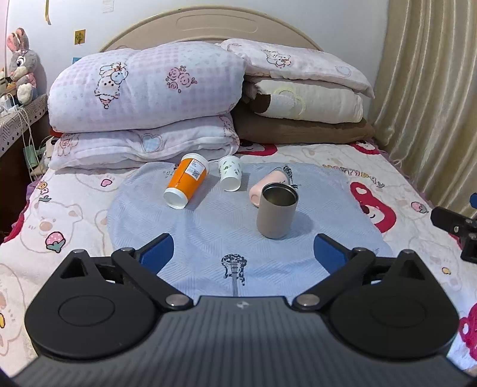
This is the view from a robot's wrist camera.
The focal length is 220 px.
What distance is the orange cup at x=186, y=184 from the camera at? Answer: 52.4 cm.
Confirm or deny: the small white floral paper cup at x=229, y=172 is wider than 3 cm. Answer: Yep.
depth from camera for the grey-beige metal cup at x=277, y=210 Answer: 42.9 cm.
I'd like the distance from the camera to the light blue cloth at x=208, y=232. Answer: 48.8 cm.
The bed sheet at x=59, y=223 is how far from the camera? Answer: 44.5 cm.
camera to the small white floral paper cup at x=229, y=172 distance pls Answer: 58.1 cm.
